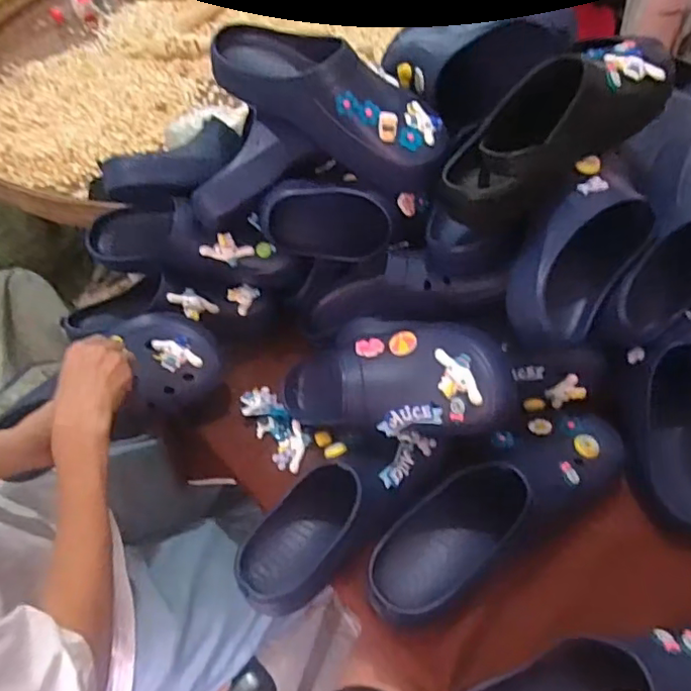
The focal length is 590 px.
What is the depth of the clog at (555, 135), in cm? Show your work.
Edge pixels: (445, 208), (659, 44)
Physical size ~ 27.5 cm
Apparent size = sqrt((659 - 445)**2 + (208 - 44)**2) = 270 px
Depth = focal length * physical size / apparent size = 590 * 27.5 / 270 = 60.1 cm
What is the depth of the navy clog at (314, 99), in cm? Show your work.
Edge pixels: (221, 29), (438, 171)
Physical size ~ 29.8 cm
Apparent size = sqrt((438 - 221)**2 + (171 - 29)**2) = 259 px
Depth = focal length * physical size / apparent size = 590 * 29.8 / 259 = 67.9 cm
